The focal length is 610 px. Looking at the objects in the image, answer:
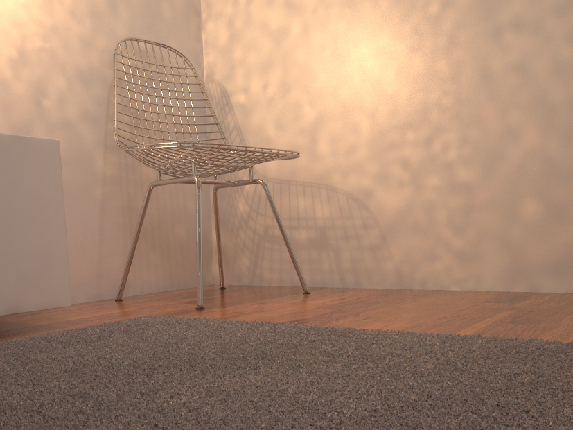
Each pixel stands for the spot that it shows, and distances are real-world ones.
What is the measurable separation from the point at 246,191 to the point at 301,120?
363mm

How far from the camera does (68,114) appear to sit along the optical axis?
6.65 ft

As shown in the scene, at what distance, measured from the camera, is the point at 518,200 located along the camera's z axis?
1872mm

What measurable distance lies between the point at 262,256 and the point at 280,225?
15.9 inches

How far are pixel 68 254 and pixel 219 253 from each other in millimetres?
553

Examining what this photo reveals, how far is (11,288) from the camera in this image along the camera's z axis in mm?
1328

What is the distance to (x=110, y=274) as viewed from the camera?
83.3 inches

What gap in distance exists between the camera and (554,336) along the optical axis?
43.4 inches

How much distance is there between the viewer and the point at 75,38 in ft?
6.80

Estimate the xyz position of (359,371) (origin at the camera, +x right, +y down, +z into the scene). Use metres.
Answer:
(0.10, 0.21, 0.79)

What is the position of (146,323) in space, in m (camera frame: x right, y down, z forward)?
(-0.31, 0.24, 1.32)

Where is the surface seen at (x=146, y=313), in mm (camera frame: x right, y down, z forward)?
(-388, 270, 1674)

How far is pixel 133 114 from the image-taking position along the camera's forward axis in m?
2.25

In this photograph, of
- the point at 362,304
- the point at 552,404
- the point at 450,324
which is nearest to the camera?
the point at 552,404

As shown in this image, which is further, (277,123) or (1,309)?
(277,123)

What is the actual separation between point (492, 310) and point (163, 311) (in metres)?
0.88

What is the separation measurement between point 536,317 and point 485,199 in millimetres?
651

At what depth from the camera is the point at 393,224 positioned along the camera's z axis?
210cm

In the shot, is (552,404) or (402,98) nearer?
(552,404)

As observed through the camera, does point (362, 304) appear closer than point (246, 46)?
Yes

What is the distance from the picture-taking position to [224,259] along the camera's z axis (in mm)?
2527

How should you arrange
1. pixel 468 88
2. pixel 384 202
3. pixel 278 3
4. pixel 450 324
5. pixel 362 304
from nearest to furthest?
pixel 450 324
pixel 362 304
pixel 468 88
pixel 384 202
pixel 278 3

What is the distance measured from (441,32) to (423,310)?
0.96 m
